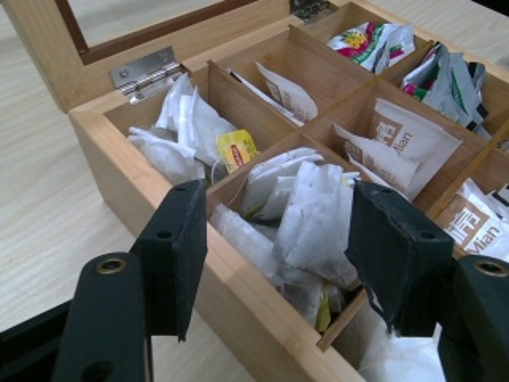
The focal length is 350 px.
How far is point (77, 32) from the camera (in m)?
0.16
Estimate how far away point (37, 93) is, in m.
0.28
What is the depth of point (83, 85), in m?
0.17
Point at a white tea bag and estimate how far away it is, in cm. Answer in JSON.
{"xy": [170, 156], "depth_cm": 15.4}
